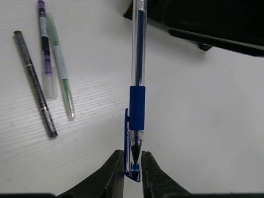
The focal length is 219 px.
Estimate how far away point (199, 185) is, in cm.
34.9
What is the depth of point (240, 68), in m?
0.498
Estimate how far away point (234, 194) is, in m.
0.034
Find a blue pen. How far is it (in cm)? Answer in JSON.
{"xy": [138, 78], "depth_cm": 14.1}
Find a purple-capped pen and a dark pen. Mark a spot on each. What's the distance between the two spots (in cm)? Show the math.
Purple-capped pen: at (45, 47), depth ≈ 28.1 cm
Dark pen: at (35, 83), depth ≈ 26.4 cm
Difference in the image plane ≈ 5.1 cm
Depth difference = 28.1 - 26.4 = 1.7 cm
Straight-line distance = √(difference in the image plane² + depth difference²) = √(5.1² + 1.7²) = 5.4 cm
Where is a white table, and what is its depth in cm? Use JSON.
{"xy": [224, 139], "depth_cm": 40.7}
